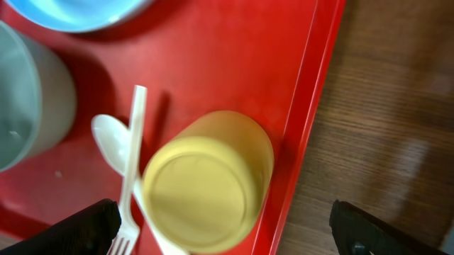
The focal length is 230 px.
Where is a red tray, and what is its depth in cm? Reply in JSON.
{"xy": [220, 55], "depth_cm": 17.8}
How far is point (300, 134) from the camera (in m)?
0.161
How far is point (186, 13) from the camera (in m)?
0.180
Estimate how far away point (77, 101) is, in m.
0.204
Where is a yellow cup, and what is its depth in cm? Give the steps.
Pixel: (208, 171)
Edges: (176, 137), (251, 228)
Size in pixels = sqrt((251 - 176)^2 + (228 - 137)^2) = 118 px
Actual size: about 5.3 cm
Depth = focal length * actual size / size in pixels = 230 * 5.3 / 118 = 10.3 cm
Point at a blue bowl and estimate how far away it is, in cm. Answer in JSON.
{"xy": [72, 16], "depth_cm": 18.9}
